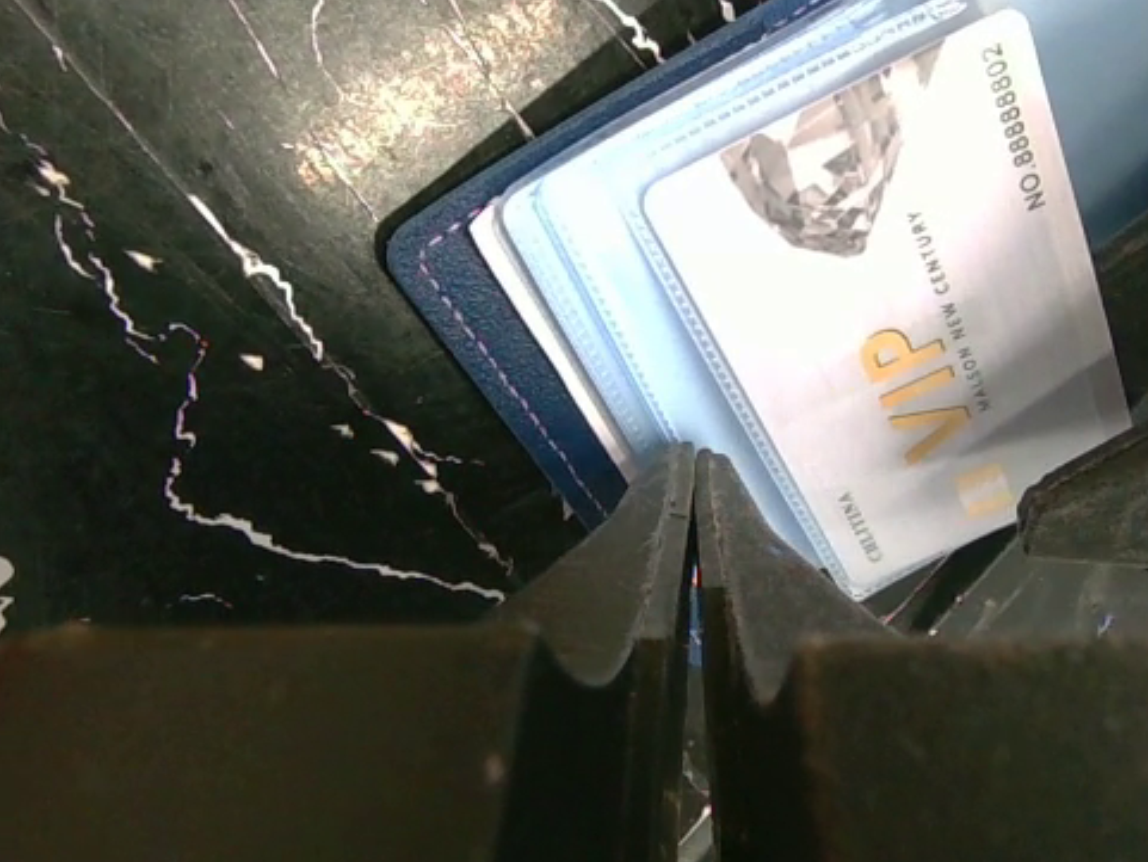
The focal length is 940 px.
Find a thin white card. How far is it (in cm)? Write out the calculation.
Location: (881, 259)
Edge pixels: (734, 400), (1081, 229)
Span in pixels = √((1081 - 734)² + (400 - 229)²) = 387 px
Real span ≈ 5.5 cm
Depth = focal length · real span / span in pixels = 940 · 5.5 / 387 = 13.4 cm
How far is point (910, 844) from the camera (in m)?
0.029
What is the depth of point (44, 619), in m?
0.110
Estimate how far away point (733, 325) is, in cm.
13.2
